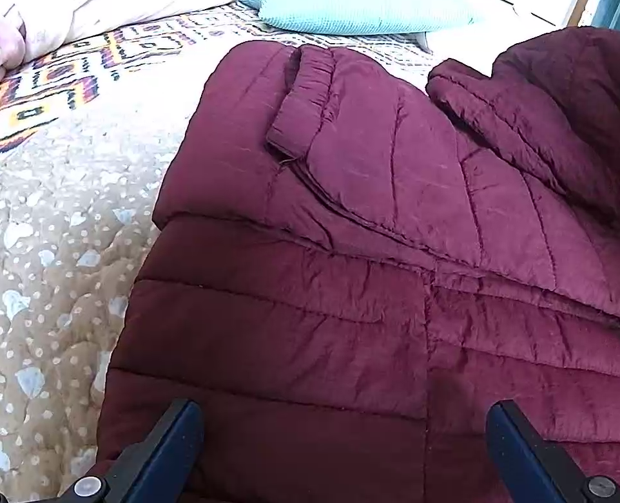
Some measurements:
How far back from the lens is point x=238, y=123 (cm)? 18.4cm.
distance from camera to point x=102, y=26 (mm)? 502mm.
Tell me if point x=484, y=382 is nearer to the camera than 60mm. No.
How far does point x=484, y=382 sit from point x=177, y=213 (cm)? 14.1cm.
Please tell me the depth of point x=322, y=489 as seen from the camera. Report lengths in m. 0.098m.
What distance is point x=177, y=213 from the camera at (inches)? 6.4in.
